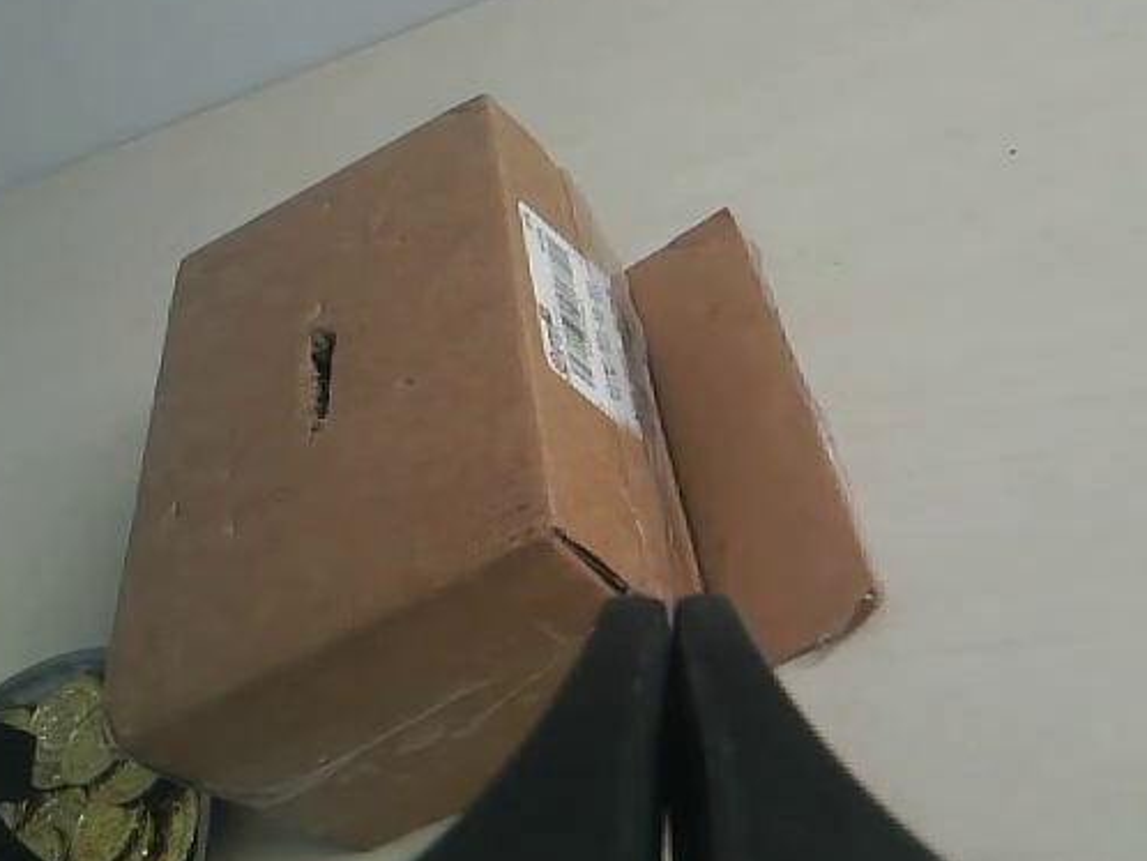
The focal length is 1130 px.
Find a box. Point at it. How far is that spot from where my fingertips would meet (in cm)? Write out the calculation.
Where the fingertips would meet: pixel (658, 668), depth: about 12.0 cm
Box: pixel (415, 454), depth: about 29.4 cm
Forward = object depth - fingertip depth = 29.4 - 12.0 = 17.4 cm
Right of the fingertips: about -6.4 cm
Down from the fingertips: about -0.9 cm
Straight-line distance = sqrt(forward^2 + right^2 + down^2) = sqrt(17.4^2 + (-6.4)^2 + (-0.9)^2) = 18.6 cm
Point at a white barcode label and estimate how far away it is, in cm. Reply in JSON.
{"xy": [572, 300], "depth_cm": 34.5}
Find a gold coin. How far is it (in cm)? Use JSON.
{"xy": [107, 825], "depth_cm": 39.8}
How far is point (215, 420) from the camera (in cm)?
34.5
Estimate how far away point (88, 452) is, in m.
0.572
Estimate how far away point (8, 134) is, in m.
0.778
